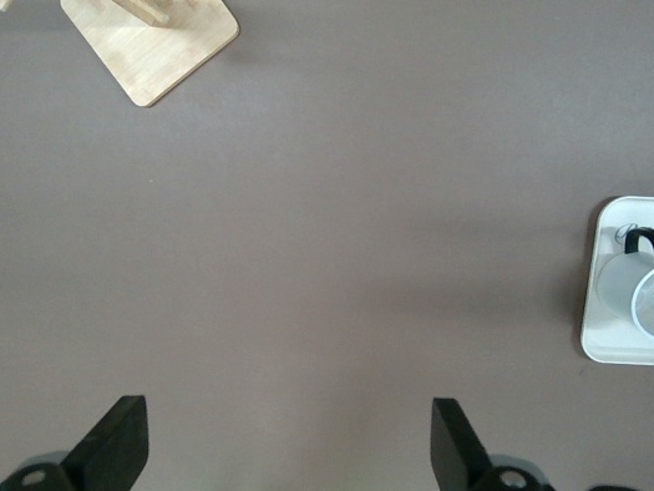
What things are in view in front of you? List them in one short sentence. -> I can see a white mug with a black handle on a white tray, part of a wooden stand with a flat base, and my two black gripper fingers over a grey surface.
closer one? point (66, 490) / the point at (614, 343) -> point (66, 490)
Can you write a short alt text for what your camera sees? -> A robot gripper hovers over a mostly bare grey surface with a few items at the edges.
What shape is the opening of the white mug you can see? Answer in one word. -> Round
